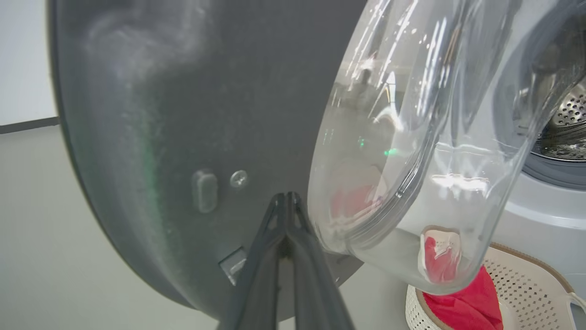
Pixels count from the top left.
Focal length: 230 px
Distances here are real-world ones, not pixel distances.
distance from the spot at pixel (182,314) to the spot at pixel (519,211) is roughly 70.6cm
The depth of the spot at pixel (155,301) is 49.3cm.
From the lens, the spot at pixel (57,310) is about 44.7cm away.
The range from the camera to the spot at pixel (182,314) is 47.3cm.
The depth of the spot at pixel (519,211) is 40.9cm.
